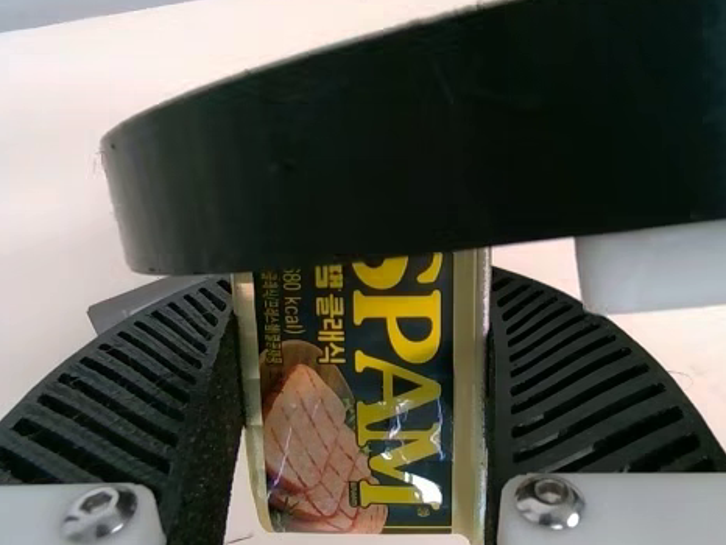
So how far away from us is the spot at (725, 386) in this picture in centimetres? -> approx. 30.3 centimeters
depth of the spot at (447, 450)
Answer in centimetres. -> approx. 11.4 centimeters
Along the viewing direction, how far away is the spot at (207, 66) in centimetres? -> approx. 37.3 centimeters
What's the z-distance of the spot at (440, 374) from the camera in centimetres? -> approx. 11.1 centimeters
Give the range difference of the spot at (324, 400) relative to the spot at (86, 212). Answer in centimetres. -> approx. -18.9 centimeters
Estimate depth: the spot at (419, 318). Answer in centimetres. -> approx. 11.0 centimeters
